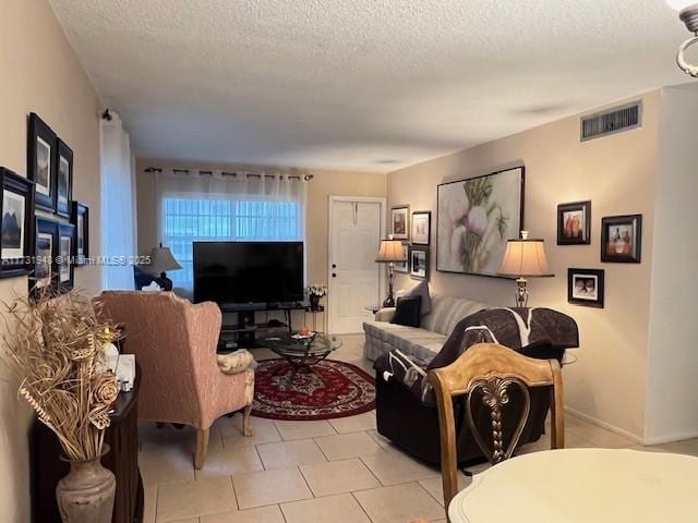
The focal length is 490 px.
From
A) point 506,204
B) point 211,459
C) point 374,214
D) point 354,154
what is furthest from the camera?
point 374,214

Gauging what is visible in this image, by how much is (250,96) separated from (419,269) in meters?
3.65

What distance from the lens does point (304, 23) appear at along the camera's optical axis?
2410mm

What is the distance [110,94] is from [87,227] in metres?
1.13

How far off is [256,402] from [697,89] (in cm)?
410

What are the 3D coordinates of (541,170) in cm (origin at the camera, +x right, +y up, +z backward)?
(171, 81, -438)

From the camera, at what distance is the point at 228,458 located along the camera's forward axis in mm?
3223

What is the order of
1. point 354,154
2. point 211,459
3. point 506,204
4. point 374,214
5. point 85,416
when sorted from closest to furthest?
point 85,416, point 211,459, point 506,204, point 354,154, point 374,214

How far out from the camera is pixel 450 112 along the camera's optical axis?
13.2ft

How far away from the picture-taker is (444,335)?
520 cm

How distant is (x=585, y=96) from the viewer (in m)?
3.55

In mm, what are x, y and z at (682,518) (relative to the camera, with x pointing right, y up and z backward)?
(748, -577, -1104)

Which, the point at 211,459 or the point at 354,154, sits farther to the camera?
the point at 354,154

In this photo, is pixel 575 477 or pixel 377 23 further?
pixel 377 23

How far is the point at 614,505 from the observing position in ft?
3.79

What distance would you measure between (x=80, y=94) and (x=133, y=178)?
2.86m

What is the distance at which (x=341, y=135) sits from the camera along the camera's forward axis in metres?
4.90

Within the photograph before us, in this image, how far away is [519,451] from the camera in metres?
3.29

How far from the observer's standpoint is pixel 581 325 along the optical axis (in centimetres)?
395

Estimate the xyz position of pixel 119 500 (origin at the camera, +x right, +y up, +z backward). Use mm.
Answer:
(-829, -865, -1776)

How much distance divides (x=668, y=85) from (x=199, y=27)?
2998 millimetres

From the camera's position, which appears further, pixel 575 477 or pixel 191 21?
pixel 191 21

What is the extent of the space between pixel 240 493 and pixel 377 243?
5197mm
